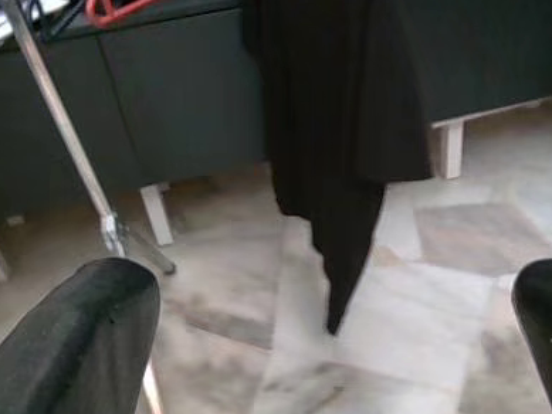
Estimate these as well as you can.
- the spot at (135, 267) camera range: 4 inches
- the spot at (217, 36) depth from viewpoint: 40 inches
- the spot at (84, 369) camera range: 3 inches
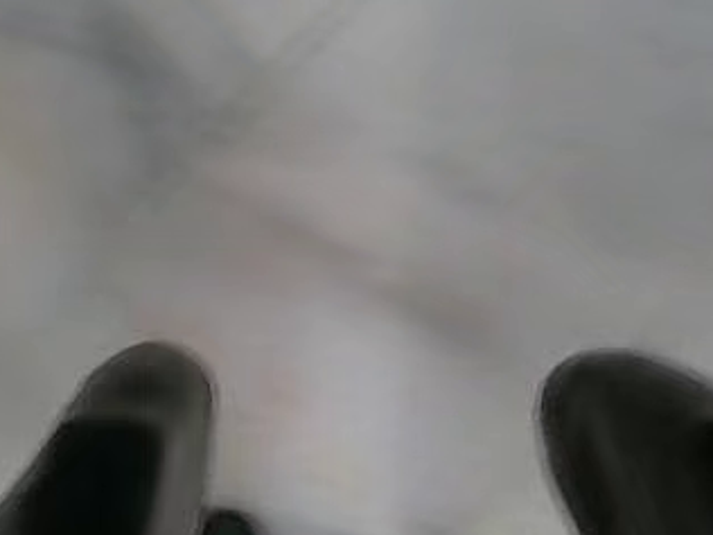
- the spot at (619, 371) camera range: 4 inches
- the spot at (159, 217) depth from viewpoint: 26 inches
- the spot at (168, 32) camera range: 26 inches
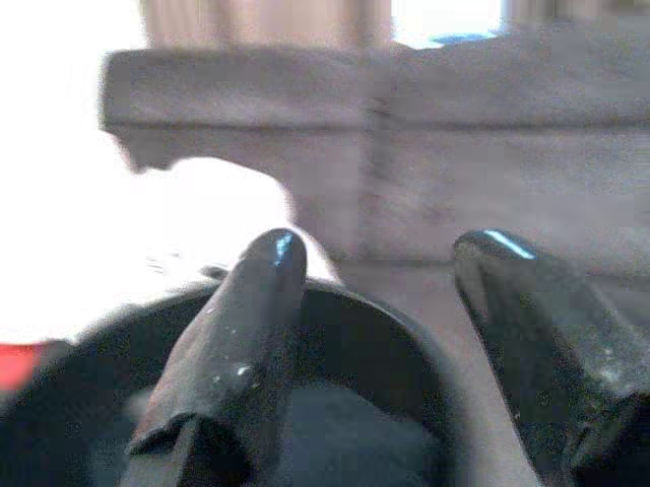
- the spot at (234, 110) camera range: 38 inches
- the spot at (270, 239) depth from viewpoint: 4 inches
- the spot at (629, 364) camera range: 2 inches
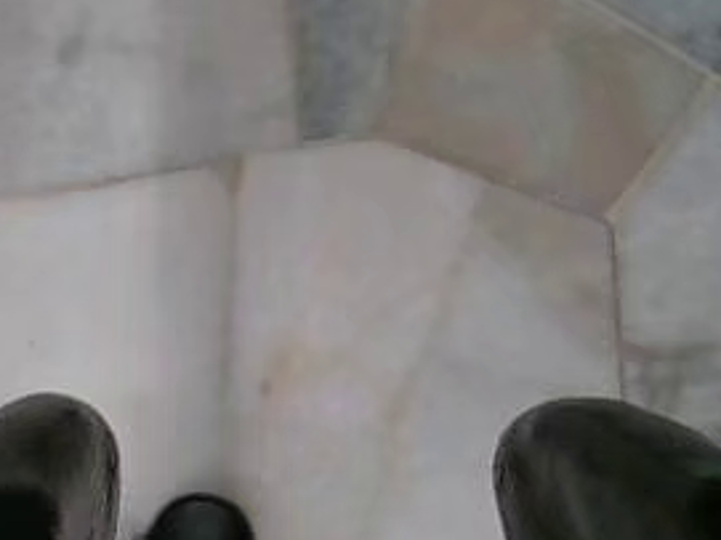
- the spot at (413, 118) camera range: 27 inches
- the spot at (653, 184) depth from viewpoint: 28 inches
- the spot at (434, 99) camera range: 27 inches
